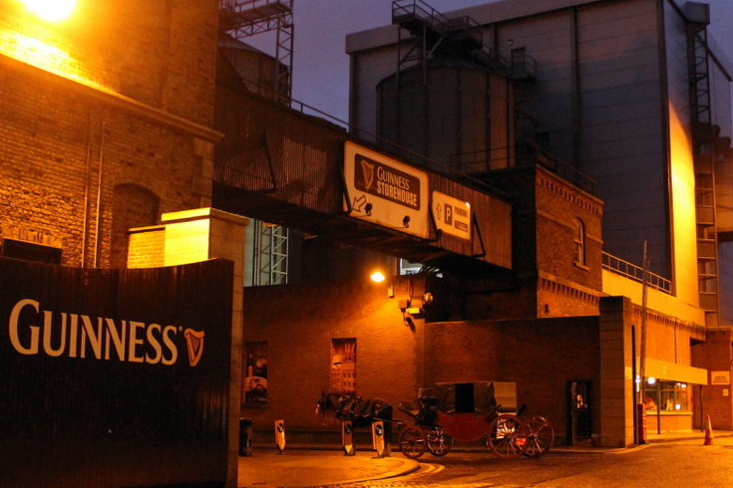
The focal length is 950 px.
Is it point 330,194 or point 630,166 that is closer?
point 330,194

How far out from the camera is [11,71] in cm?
1618

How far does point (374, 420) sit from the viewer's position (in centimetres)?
2337

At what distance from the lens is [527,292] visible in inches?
1299

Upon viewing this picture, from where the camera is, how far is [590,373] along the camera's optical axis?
96.5ft

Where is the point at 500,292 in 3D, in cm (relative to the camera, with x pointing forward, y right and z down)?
(3365, 476, 172)

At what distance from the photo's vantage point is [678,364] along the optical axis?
141 ft

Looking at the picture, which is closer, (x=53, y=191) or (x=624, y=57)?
(x=53, y=191)

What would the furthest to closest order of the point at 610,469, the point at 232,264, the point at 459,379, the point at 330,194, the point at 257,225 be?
the point at 257,225 → the point at 459,379 → the point at 330,194 → the point at 610,469 → the point at 232,264

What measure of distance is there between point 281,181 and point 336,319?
39.6 feet

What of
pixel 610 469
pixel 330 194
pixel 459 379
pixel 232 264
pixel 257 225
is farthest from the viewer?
pixel 257 225

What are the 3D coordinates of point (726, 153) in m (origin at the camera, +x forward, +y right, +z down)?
(58.48, 22.34, -5.60)

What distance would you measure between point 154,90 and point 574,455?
13862 mm

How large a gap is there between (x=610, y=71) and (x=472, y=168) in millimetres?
10587

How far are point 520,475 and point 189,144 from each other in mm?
9358

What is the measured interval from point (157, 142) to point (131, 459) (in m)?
7.50

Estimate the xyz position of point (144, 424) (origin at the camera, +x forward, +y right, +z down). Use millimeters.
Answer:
(13672, -3204, 2610)

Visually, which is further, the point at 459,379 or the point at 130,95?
the point at 459,379

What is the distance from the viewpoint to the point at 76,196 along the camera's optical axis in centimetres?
1716

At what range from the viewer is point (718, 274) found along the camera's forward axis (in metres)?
53.3

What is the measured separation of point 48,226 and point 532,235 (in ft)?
66.8

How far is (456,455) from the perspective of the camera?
24.7 metres

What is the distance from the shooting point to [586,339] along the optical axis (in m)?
29.6
